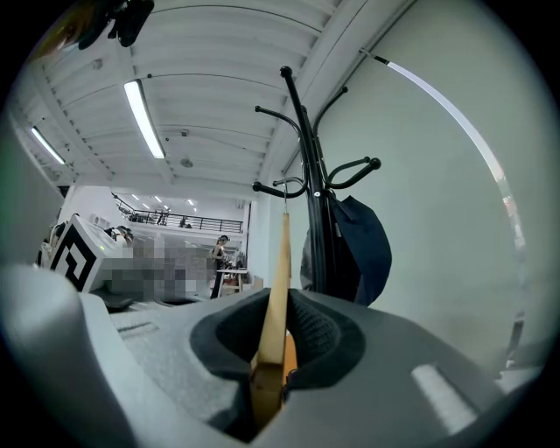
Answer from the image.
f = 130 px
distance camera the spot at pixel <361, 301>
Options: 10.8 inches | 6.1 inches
6.1 inches
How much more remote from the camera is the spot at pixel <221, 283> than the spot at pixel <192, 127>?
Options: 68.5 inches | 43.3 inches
43.3 inches
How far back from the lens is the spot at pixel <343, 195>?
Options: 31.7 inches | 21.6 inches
31.7 inches
